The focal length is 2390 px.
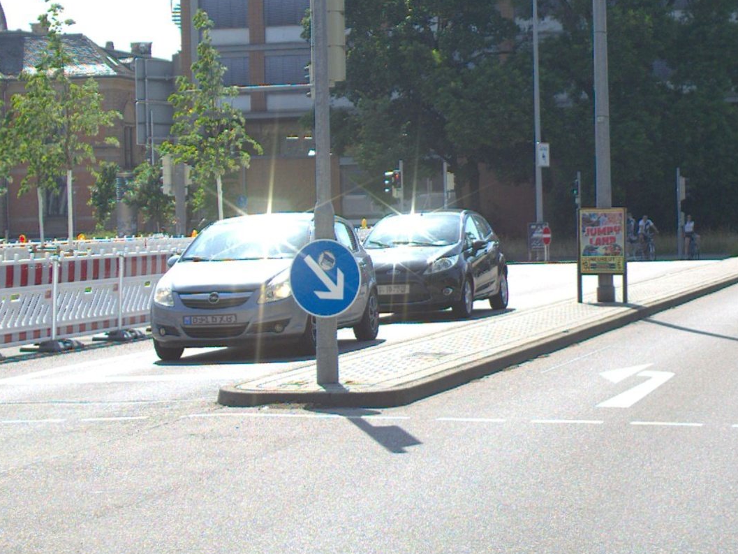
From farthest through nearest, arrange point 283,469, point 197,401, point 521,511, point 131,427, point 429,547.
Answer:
point 197,401 → point 131,427 → point 283,469 → point 521,511 → point 429,547

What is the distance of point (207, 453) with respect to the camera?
14872 millimetres

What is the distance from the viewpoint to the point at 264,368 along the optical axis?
73.3 ft

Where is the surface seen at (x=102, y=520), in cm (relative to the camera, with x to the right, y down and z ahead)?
(-130, 118, 1167)

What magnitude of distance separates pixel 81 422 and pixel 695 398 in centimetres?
477

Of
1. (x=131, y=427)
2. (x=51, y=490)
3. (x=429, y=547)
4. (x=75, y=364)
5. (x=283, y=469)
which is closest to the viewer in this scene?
(x=429, y=547)

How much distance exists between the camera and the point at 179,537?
11150mm

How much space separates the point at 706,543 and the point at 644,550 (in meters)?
0.45

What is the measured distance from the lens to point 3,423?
17.5 m

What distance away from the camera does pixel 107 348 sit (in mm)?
27327

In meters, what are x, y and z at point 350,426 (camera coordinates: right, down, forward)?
(-0.12, 1.01, 16.30)

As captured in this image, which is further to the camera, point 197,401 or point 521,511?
point 197,401

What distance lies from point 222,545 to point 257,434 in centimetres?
491

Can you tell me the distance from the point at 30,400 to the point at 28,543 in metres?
9.04

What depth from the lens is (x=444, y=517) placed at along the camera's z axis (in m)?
11.7

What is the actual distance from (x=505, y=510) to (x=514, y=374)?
9135 millimetres

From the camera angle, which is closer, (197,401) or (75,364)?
(197,401)

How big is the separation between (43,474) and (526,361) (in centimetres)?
871

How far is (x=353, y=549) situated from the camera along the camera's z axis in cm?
1059

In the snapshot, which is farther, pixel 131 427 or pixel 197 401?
pixel 197 401

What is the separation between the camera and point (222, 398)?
19.2 metres

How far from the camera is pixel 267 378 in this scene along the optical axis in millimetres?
21075

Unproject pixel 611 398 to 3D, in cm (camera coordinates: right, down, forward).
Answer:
(188, 94, 1859)
